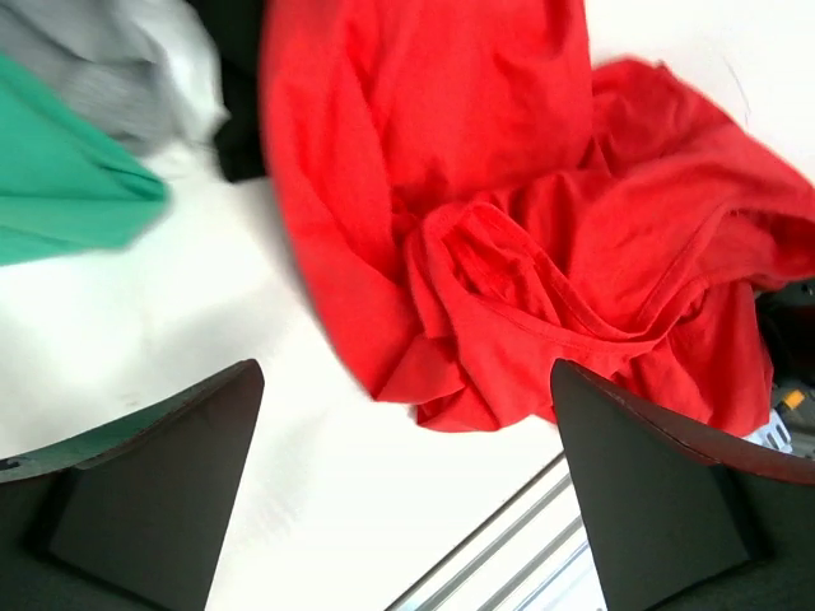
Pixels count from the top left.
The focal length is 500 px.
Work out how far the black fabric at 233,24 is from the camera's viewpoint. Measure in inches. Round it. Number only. 9
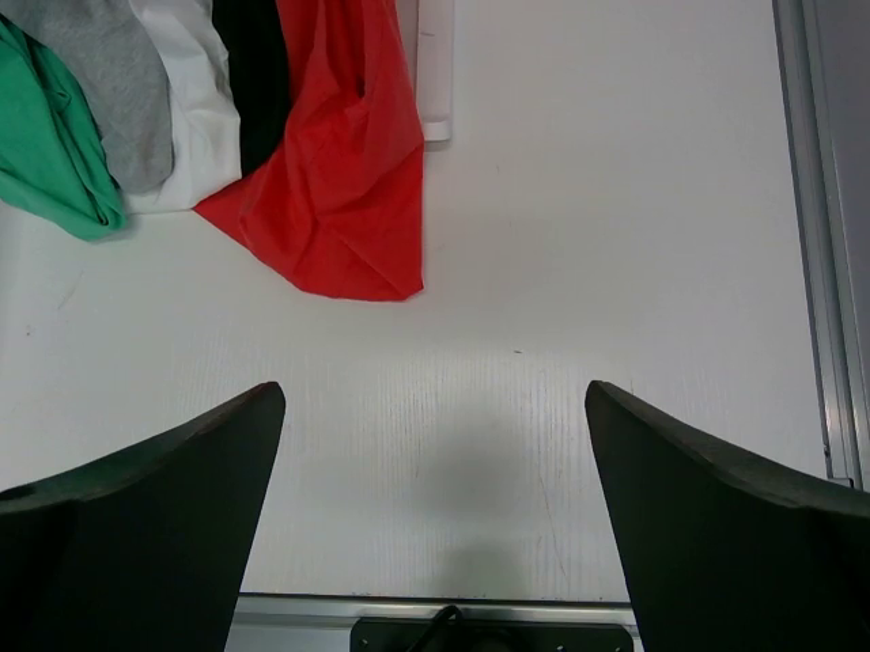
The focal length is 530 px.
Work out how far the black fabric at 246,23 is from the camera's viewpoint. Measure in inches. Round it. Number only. 14
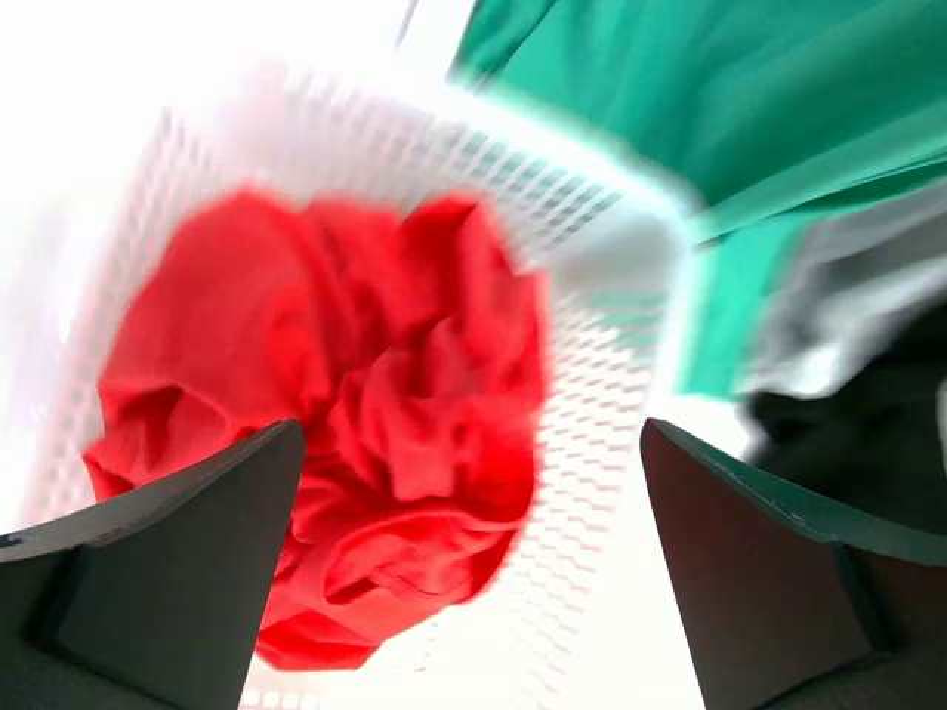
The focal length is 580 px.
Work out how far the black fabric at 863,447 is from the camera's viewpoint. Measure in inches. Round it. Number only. 16
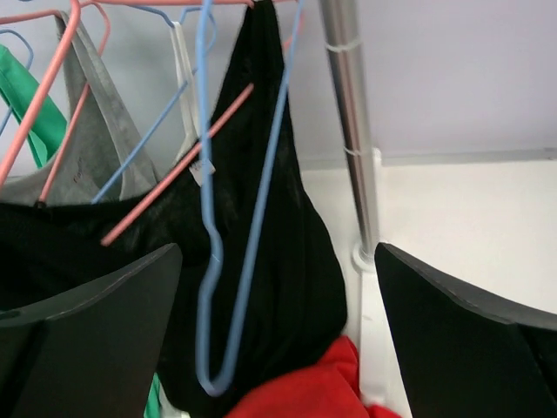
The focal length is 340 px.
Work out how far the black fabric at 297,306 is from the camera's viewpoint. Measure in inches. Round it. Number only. 16
